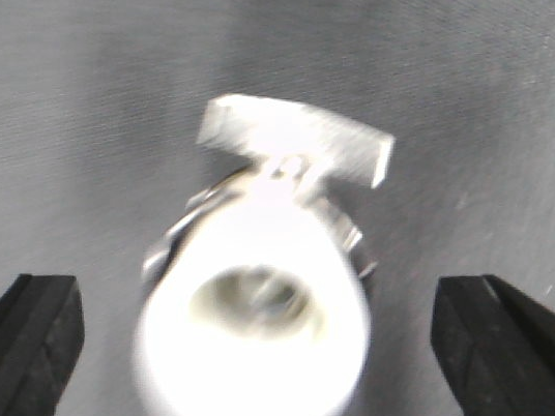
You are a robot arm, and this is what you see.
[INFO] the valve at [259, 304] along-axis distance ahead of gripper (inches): 2
